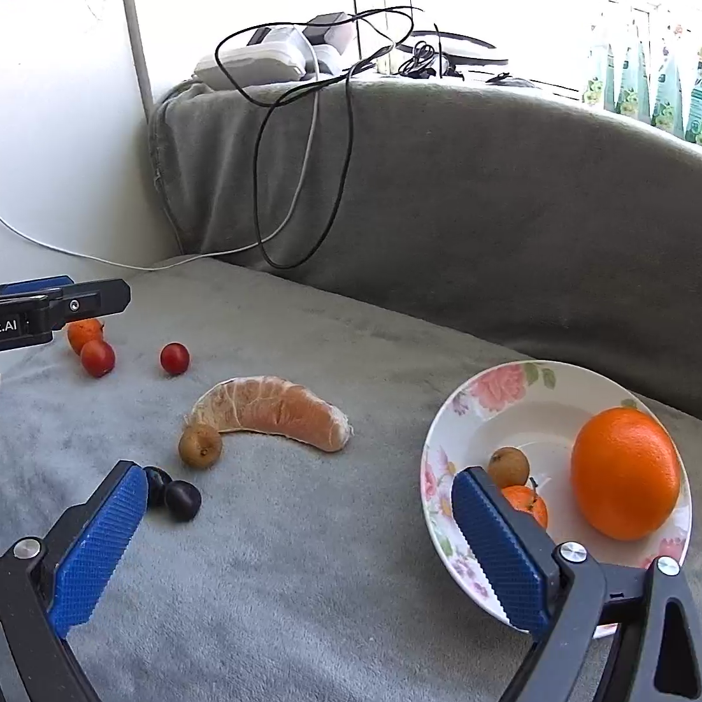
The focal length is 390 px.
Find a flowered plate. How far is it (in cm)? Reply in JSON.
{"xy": [532, 406], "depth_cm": 22.0}
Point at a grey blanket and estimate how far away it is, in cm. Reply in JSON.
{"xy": [295, 634], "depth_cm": 15.7}
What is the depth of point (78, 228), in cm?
37.3
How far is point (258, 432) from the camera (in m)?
0.26
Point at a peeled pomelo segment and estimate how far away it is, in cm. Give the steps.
Position in the image: (246, 403)
Endpoints: (268, 434), (278, 377)
Span in the image = √((278 - 268)² + (434 - 377)²) = 58 px
Real span ≈ 3.8 cm
Depth = focal length · real span / span in the image = 390 · 3.8 / 58 = 25.6 cm
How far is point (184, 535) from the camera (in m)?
0.20
